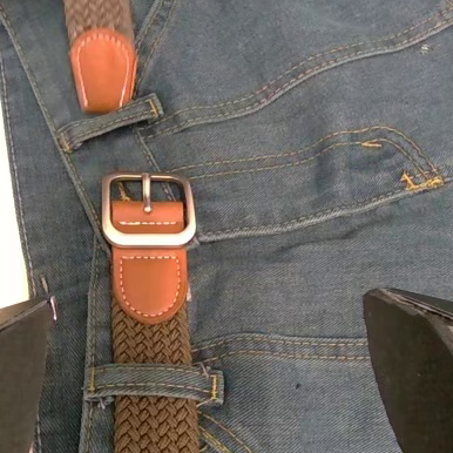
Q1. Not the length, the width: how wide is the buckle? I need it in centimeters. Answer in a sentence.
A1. The buckle measures 3.9 cm across.

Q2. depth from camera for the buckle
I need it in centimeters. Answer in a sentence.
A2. The z-distance from the camera to the buckle is 18.7 cm.

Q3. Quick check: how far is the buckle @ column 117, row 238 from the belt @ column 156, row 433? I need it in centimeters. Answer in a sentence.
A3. A straight line from the buckle @ column 117, row 238 to the belt @ column 156, row 433 would be 7.6 cm long.

